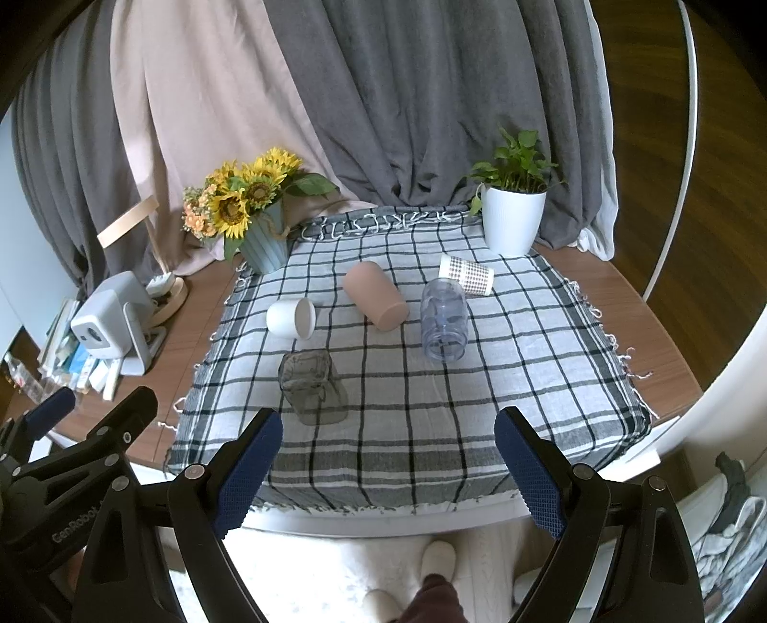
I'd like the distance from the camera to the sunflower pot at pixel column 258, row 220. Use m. 0.541m.
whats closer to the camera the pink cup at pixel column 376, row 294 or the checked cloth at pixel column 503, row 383 The checked cloth.
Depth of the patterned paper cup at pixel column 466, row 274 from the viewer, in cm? 48.1cm.
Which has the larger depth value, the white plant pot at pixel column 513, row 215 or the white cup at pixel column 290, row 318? The white plant pot.
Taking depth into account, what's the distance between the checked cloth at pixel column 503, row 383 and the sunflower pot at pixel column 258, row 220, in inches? 21.5in.
